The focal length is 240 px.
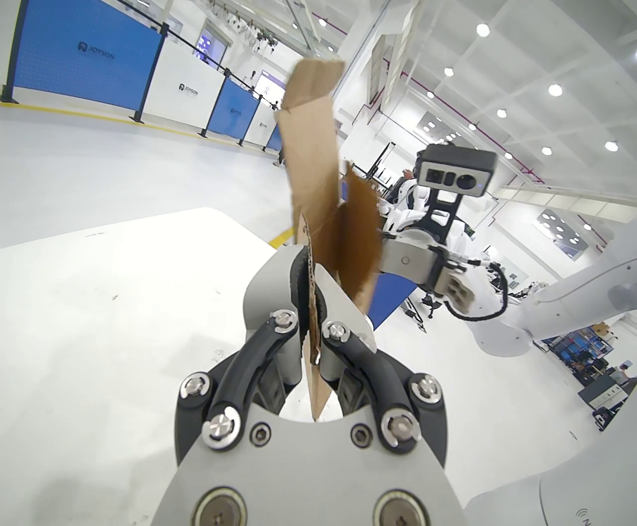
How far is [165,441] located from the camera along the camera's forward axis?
23.5 centimetres

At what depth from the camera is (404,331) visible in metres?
2.463

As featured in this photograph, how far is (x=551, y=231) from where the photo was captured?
5.066m

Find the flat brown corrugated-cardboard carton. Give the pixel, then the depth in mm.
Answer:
(313, 164), 124 mm

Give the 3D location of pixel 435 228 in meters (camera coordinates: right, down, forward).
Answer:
(0.146, -0.046, 0.273)

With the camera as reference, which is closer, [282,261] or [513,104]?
[282,261]

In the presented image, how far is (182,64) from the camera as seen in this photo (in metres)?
2.874

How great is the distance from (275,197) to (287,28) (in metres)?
4.473

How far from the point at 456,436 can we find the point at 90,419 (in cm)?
224.9

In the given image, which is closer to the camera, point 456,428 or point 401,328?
point 456,428

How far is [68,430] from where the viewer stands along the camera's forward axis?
0.646 feet

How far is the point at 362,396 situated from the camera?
0.246 feet

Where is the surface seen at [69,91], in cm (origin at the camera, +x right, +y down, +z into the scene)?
(-223.8, -164.3, 197.3)

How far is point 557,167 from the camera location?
4684mm

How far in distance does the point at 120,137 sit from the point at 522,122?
6716 millimetres

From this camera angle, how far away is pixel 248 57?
5.106m

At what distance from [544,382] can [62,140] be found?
6810mm

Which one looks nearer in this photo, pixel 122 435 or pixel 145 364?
pixel 122 435
